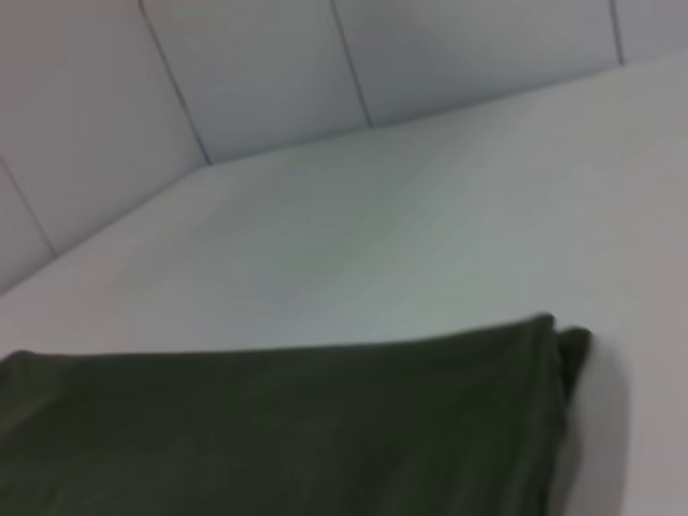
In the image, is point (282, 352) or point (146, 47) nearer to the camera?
point (282, 352)

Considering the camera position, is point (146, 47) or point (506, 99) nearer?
point (506, 99)

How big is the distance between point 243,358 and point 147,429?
0.09m

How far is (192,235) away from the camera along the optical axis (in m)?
0.88

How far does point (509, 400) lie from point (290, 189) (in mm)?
630

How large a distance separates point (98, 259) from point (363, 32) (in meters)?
0.52

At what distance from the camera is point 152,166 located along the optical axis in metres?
1.20

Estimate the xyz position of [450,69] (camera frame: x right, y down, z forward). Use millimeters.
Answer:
(151, -288, 986)

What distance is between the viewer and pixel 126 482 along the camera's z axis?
404 mm

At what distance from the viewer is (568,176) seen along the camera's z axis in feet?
2.03

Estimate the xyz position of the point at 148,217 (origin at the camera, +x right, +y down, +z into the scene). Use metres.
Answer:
(-0.330, -0.070, 1.072)

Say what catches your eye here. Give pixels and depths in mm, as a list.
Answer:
- pale panelled wall (259,65): 1134 mm

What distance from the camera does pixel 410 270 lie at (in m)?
0.55

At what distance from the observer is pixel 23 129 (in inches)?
39.42

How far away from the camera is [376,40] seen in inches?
39.80

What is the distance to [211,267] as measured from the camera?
0.73 m

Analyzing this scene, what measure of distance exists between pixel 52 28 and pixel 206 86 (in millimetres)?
270

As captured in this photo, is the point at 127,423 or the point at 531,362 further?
the point at 127,423
